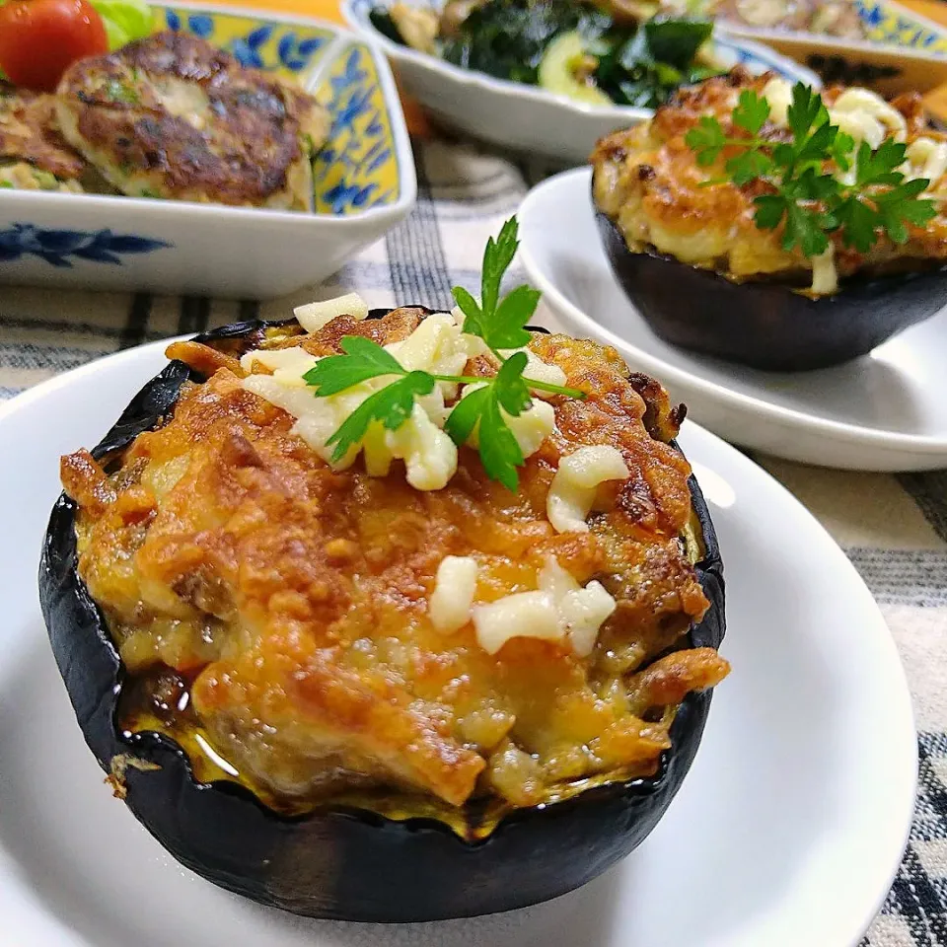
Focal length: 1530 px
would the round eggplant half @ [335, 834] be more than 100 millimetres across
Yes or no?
No.
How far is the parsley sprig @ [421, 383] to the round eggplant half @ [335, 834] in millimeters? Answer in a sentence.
The parsley sprig @ [421, 383] and the round eggplant half @ [335, 834] sit about 63 millimetres from each other.
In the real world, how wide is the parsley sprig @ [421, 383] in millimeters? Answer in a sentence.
To grasp the parsley sprig @ [421, 383], the gripper must open about 33 millimetres.
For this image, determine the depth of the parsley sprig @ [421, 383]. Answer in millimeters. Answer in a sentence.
The z-distance from the camera to the parsley sprig @ [421, 383] is 216 millimetres.
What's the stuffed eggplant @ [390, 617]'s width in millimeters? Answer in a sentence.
The span of the stuffed eggplant @ [390, 617] from edge to edge is 96 millimetres.
